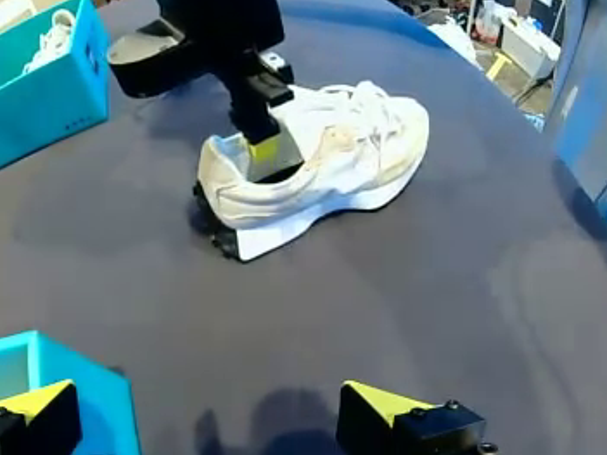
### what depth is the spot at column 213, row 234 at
In camera coordinates, the spot at column 213, row 234 has a depth of 378 millimetres.

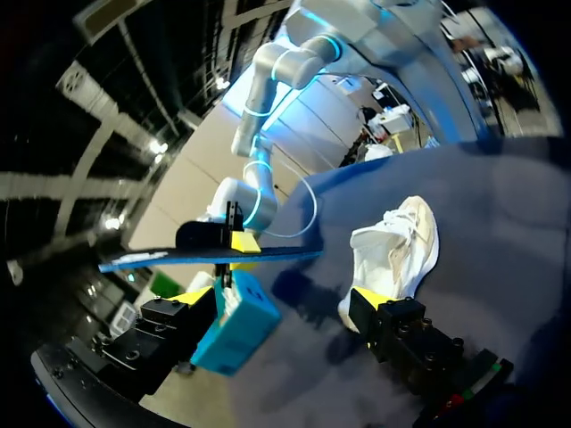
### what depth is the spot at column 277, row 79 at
In camera coordinates, the spot at column 277, row 79 has a depth of 451 millimetres.

